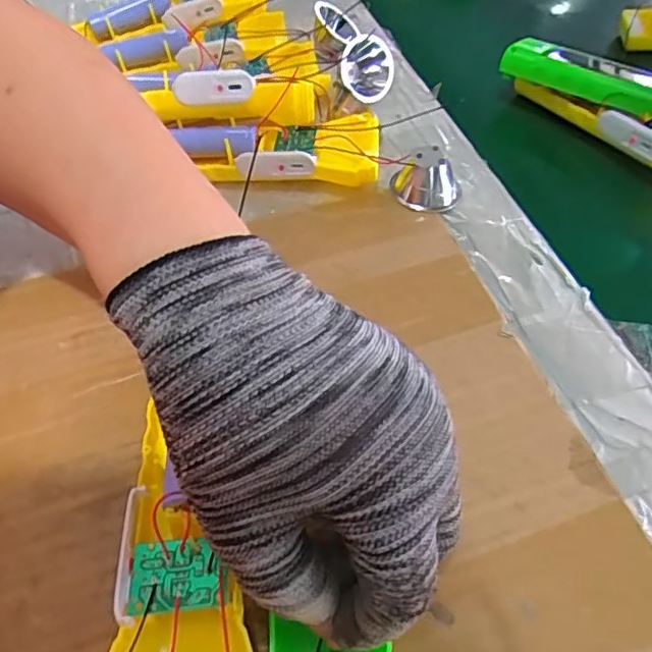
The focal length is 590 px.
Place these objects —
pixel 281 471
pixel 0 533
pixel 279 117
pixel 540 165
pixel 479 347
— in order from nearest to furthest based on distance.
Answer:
pixel 281 471 → pixel 0 533 → pixel 479 347 → pixel 279 117 → pixel 540 165

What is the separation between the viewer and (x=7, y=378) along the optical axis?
29.7cm

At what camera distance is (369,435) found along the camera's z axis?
160 millimetres

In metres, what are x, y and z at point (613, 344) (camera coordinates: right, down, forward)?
(0.147, 0.010, 0.302)

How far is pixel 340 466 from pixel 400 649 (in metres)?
0.107

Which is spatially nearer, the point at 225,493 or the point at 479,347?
the point at 225,493

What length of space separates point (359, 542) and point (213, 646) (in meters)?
0.089

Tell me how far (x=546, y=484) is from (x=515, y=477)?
13mm

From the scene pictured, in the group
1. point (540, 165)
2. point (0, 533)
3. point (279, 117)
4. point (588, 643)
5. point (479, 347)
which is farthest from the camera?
point (540, 165)

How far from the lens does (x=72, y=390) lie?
29.3 centimetres

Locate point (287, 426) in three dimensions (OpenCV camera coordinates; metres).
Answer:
(-0.010, 0.027, 0.159)

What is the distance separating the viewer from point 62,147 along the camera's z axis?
20.6 centimetres

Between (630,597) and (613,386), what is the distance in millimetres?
100

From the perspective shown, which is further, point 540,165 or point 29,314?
point 540,165

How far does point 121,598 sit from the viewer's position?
208 mm

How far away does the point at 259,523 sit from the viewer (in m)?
0.168

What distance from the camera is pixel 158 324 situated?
173mm

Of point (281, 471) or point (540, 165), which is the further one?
point (540, 165)

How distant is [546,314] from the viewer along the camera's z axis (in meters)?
0.314

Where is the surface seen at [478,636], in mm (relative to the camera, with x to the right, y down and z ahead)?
(57, 116, 223)

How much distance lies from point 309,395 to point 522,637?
139mm

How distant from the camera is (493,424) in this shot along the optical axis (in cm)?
27.4
